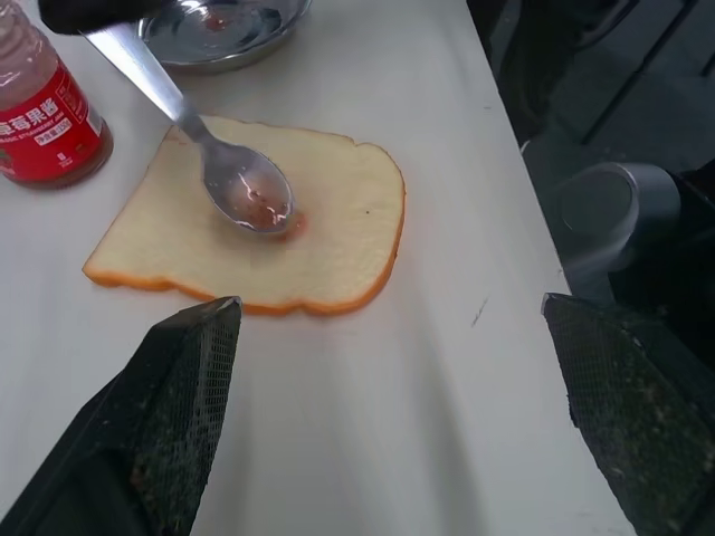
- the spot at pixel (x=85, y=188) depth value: 23.2 cm
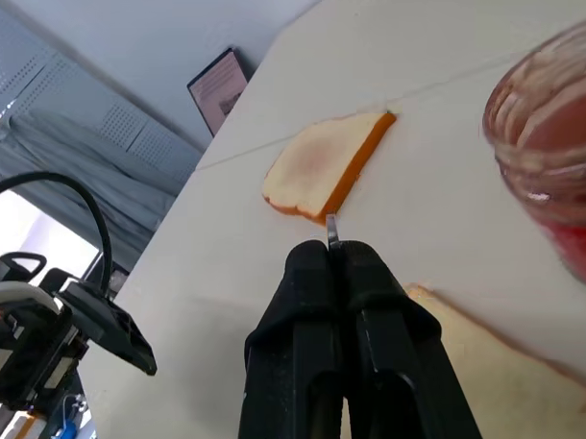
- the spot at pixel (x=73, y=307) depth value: 19.3 cm
